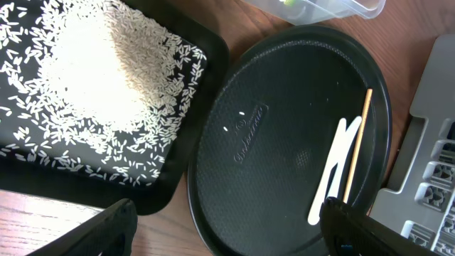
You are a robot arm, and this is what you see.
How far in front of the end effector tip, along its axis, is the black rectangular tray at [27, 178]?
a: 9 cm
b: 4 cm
a: 9 cm
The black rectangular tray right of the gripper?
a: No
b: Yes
a: No
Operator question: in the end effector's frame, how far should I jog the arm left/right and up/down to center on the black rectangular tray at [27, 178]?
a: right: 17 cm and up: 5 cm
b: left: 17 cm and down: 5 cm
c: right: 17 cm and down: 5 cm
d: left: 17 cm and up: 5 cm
b: left: 17 cm and down: 5 cm
